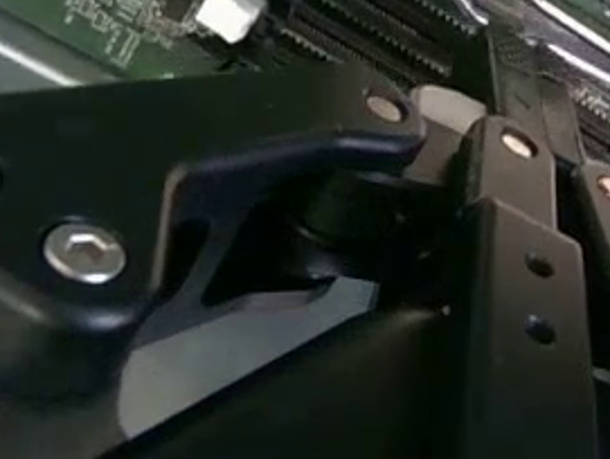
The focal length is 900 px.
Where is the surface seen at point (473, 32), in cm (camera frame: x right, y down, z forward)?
(3.0, -3.6, 15.7)

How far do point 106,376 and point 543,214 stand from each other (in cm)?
5.4

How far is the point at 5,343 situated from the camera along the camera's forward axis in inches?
2.81

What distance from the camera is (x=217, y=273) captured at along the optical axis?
105mm

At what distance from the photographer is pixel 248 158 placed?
93 mm

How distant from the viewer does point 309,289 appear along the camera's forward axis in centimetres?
11.0

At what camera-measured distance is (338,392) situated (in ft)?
0.250

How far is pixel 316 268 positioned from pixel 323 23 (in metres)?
0.064

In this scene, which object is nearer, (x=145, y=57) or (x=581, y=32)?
(x=581, y=32)

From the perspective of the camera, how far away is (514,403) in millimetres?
72

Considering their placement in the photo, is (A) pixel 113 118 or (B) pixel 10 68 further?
(B) pixel 10 68

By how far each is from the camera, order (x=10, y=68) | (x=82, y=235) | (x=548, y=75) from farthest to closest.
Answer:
1. (x=10, y=68)
2. (x=548, y=75)
3. (x=82, y=235)

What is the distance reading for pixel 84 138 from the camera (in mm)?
85

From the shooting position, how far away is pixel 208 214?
0.308ft

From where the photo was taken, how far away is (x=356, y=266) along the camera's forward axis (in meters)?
0.112

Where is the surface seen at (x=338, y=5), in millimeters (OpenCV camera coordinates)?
(6, -40, 157)

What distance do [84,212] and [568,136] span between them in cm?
7.9

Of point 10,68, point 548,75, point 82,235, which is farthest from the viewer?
point 10,68

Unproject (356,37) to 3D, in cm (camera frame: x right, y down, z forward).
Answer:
(0.9, -3.5, 16.0)

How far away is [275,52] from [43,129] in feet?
0.273

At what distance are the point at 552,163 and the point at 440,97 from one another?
0.81 inches

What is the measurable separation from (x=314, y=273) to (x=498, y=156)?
28mm
